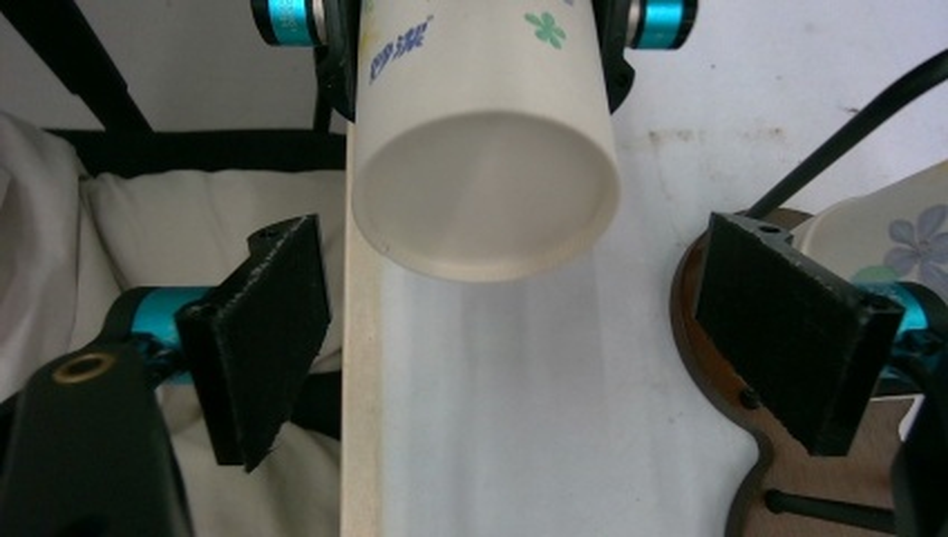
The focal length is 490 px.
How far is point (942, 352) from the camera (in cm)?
6.9
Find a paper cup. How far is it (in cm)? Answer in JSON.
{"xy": [486, 186], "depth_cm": 9.6}
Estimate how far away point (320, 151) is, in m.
0.440
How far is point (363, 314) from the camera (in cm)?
21.3
